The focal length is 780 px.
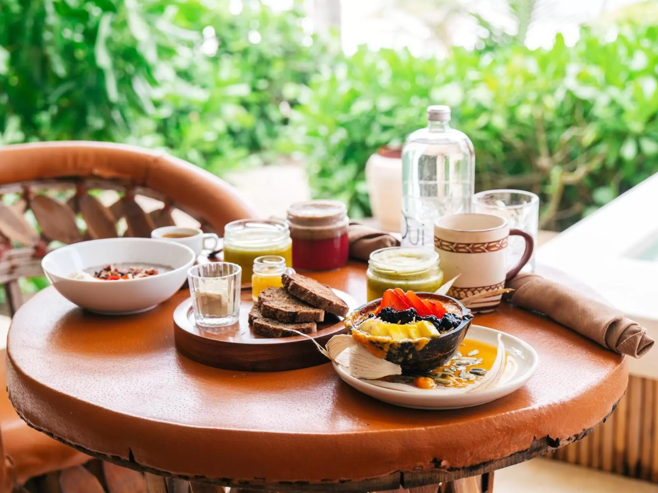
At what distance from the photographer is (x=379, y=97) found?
4.44 m

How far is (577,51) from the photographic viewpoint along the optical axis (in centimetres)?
411

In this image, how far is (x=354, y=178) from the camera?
182 inches

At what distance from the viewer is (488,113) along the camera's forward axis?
4.17 metres

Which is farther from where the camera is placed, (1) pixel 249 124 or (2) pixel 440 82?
(1) pixel 249 124

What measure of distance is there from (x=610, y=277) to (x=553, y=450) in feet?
3.87

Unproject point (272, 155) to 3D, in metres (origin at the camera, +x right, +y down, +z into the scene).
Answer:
(-0.46, -0.75, 6.43)

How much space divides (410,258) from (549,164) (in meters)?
3.05

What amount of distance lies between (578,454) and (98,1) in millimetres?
2454

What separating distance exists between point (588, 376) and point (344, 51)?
4953 mm

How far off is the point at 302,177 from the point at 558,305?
15.9 feet

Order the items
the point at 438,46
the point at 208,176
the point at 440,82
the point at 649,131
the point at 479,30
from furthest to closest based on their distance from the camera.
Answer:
the point at 438,46, the point at 479,30, the point at 440,82, the point at 649,131, the point at 208,176

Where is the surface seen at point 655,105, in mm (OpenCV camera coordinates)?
(1516, -654, 3621)

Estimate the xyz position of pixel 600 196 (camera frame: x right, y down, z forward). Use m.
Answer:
(1.40, -0.26, 4.02)

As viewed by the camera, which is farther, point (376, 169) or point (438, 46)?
point (438, 46)

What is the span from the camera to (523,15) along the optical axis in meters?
5.32

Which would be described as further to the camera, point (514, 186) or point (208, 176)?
point (514, 186)

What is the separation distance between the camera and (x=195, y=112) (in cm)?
500

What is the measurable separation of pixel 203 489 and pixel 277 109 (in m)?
5.52

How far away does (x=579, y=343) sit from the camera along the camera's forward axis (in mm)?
1206

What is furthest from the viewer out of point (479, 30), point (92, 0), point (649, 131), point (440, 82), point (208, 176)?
point (479, 30)

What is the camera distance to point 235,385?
1092mm

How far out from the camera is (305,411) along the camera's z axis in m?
1.01
